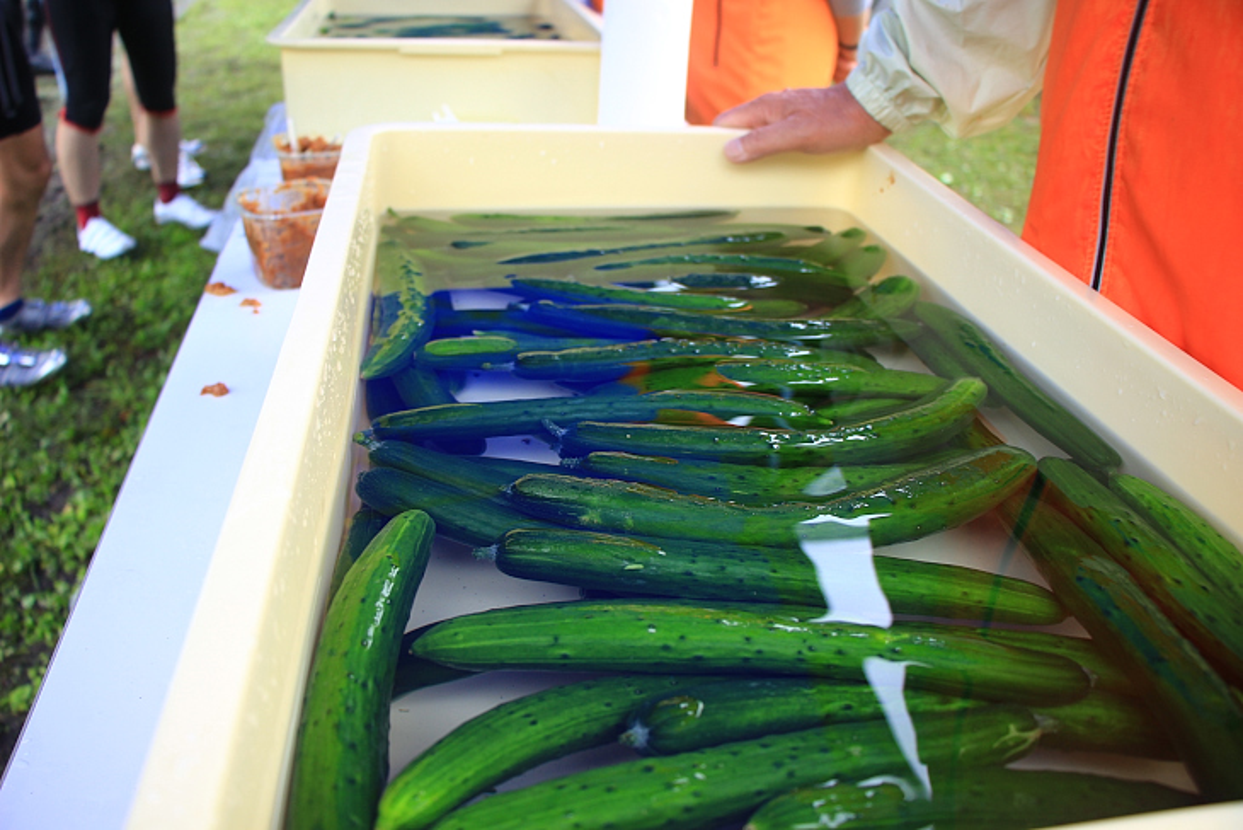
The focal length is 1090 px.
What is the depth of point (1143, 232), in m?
0.469
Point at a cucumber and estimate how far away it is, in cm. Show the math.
Position in the image: (739, 646)
Edge pixels: (428, 631), (1087, 677)
Size in pixels = √((1087 - 428)² + (677 - 631)²) = 661 px
Real size ≈ 20.5 cm
Depth = focal length × real size / size in pixels = 1090 × 20.5 / 661 = 33.8 cm
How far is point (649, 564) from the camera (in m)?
0.353
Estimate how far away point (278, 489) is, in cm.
33.2
